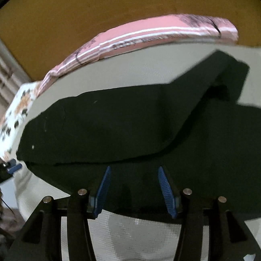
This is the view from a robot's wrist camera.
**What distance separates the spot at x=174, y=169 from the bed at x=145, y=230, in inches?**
around 3.6 in

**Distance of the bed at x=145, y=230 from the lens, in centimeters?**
around 12.1 cm

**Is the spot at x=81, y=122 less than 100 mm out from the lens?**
nope

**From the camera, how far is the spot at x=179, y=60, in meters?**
around 0.281 m

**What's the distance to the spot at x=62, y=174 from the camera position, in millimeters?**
around 211 mm

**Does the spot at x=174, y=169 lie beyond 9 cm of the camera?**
yep

